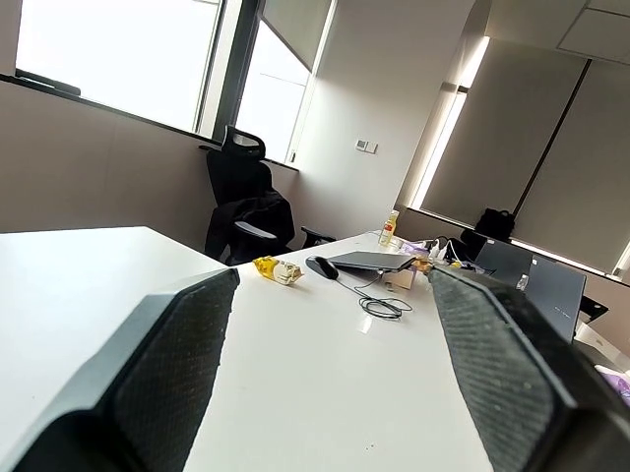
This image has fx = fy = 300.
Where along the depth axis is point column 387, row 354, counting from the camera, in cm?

approx. 50.4 cm

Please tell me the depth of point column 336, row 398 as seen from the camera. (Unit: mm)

approx. 360 mm

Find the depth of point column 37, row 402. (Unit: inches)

approx. 9.3 in

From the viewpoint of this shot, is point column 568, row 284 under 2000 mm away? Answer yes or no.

yes

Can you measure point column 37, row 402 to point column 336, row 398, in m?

approx. 0.278 m

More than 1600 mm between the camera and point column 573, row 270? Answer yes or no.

no

